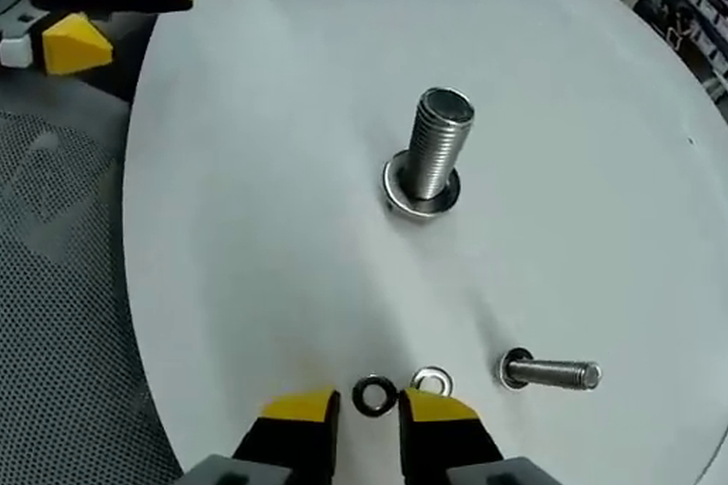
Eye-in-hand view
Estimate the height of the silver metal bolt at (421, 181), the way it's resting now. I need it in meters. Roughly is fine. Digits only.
0.07
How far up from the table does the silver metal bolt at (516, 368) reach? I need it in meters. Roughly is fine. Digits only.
0.06
